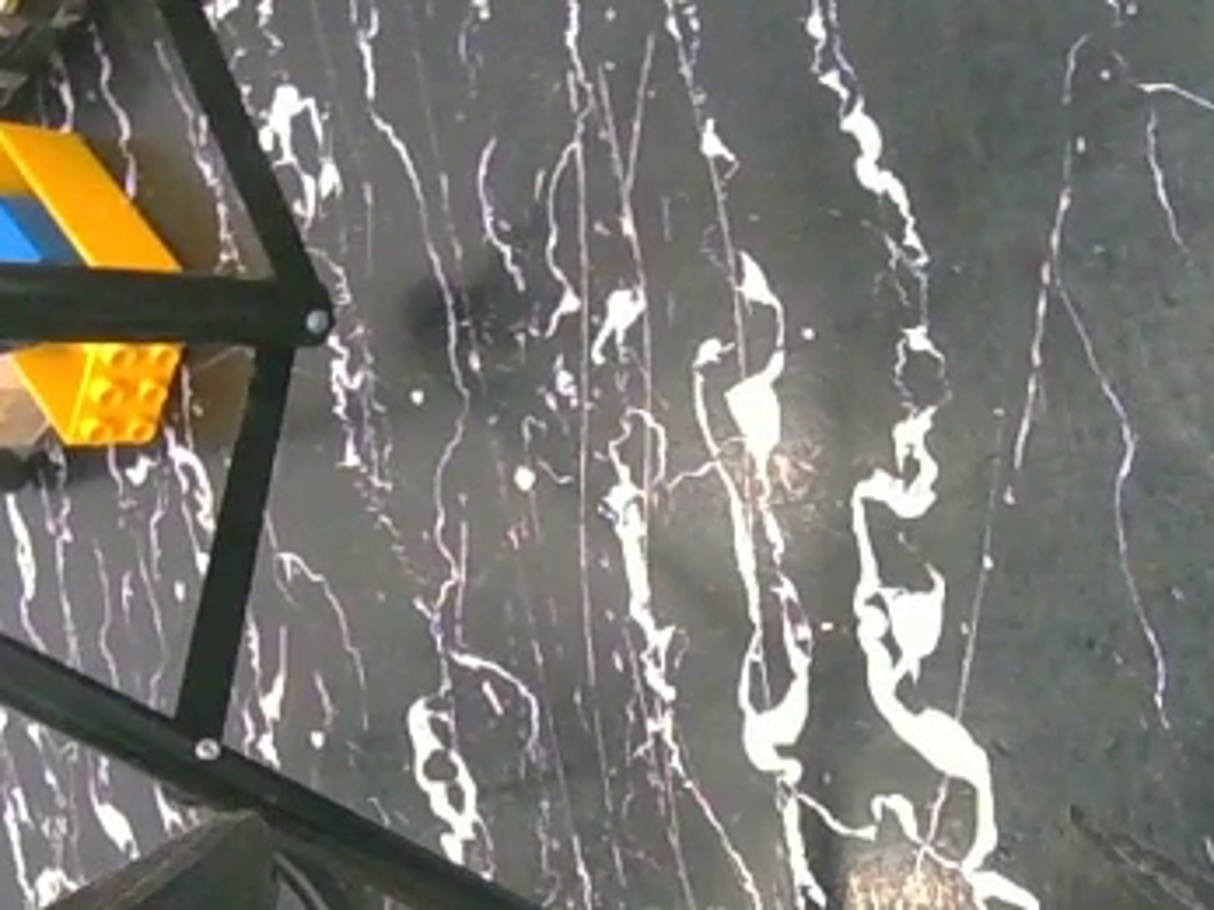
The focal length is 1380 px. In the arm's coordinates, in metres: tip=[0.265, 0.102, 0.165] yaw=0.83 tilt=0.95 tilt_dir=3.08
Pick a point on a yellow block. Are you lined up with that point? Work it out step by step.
Yellow block: pixel (99, 390)
Spot straight below the gripper: (1188, 661)
Offset right in the image ≈ -0.353 m
Offset up in the image ≈ 0.054 m
Image right, in the arm's axes = (cos(yaw), sin(yaw)) = (cos(0.83), sin(0.83)) = (0.675, 0.738)
Image up, in the arm's axes = (-sin(yaw), cos(yaw)) = (-0.738, 0.675)
Move = offset right × image right + offset up × image up = -0.353 × (0.675, 0.738) + 0.054 × (-0.738, 0.675) = (-0.278, -0.224) m
Goal = tip + move = (0.265, 0.102) + (-0.278, -0.224) = (-0.013, -0.122) m
Distance to move = √((-0.278)² + (-0.224)²) = 0.357 m
Lined up (within 0.02 m)? 0.357 ≥ 0.02, so no
